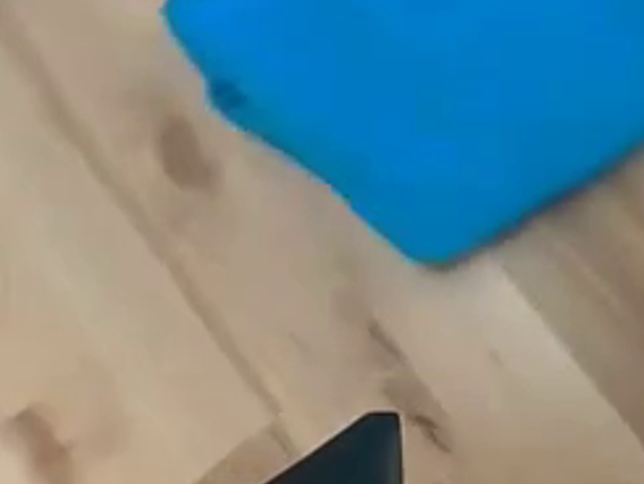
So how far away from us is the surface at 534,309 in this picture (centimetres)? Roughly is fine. 28
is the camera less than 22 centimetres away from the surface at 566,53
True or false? False
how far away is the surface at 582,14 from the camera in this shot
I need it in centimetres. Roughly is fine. 28
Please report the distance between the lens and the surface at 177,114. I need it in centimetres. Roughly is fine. 34
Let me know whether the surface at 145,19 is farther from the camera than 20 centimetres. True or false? True
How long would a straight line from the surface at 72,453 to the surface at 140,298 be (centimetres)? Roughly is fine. 6
